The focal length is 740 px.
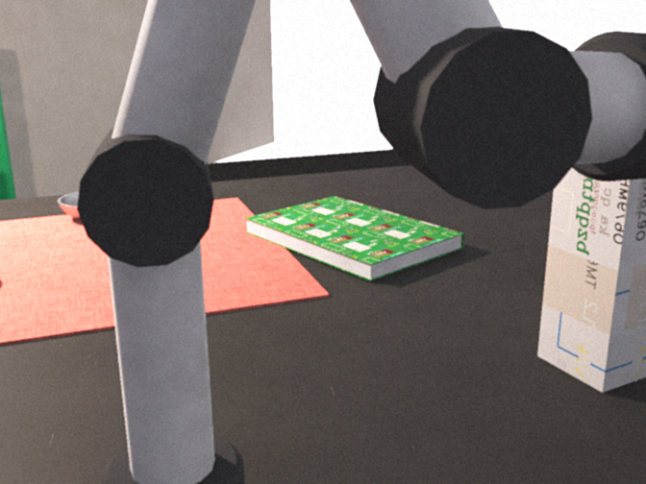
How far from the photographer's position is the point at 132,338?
0.35m

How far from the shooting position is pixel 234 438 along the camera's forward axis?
47.6cm

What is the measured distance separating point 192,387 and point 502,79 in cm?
21.5

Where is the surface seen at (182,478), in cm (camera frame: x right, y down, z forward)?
(-7.1, 11.9, 37.2)

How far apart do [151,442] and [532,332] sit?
365 mm

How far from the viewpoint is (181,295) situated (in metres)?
0.34

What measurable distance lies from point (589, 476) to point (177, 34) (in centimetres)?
33.9

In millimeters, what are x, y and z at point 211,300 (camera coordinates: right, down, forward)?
(-102, 54, 681)

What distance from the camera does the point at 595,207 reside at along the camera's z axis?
0.51m

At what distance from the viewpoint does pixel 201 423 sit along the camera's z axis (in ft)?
1.22

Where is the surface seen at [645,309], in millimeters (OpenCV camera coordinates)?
(226, 48, 524)

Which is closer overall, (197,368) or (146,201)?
(146,201)

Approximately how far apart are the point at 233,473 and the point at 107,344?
25.7cm

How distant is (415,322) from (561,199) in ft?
0.57

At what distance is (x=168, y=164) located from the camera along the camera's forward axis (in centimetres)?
31.1

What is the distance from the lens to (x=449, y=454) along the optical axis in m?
0.46

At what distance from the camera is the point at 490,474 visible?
440 mm

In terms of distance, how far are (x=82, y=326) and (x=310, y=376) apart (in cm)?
21.3

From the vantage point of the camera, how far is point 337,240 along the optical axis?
786 mm
